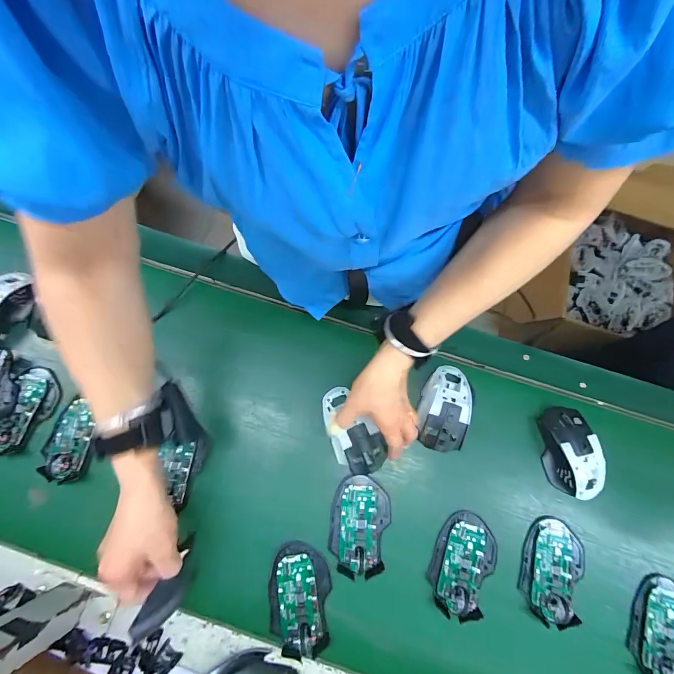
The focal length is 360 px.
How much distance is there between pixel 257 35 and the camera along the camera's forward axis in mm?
156

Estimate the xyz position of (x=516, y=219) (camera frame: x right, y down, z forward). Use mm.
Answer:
(155, -101, 309)

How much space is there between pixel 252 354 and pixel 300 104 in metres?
0.429

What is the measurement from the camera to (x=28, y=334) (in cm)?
51.5

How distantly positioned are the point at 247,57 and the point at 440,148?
0.104 meters

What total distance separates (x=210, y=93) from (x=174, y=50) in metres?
0.020

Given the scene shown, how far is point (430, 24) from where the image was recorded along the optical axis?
6.00 inches

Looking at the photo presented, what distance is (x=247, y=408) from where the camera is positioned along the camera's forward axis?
1.644ft

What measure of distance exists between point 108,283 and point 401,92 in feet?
0.887

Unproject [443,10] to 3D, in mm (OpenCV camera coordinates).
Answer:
(44, -134, 147)

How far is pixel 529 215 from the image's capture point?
299 millimetres

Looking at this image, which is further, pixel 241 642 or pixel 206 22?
pixel 241 642

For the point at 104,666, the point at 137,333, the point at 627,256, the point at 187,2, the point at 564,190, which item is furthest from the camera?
the point at 627,256

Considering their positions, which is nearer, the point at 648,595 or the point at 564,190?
the point at 564,190

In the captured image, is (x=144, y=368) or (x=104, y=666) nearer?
(x=144, y=368)

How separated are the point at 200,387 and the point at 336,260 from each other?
33.8 centimetres

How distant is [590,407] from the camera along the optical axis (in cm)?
73.3

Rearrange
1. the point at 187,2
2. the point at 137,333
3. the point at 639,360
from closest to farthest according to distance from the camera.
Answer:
the point at 187,2
the point at 137,333
the point at 639,360

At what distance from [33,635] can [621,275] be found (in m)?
1.432

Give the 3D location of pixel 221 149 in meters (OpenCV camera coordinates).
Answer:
(-0.064, -0.104, 0.199)

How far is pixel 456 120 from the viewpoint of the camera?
0.181 m

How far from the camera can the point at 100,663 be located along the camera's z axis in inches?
16.10

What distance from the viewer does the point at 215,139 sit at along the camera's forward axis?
0.637 ft
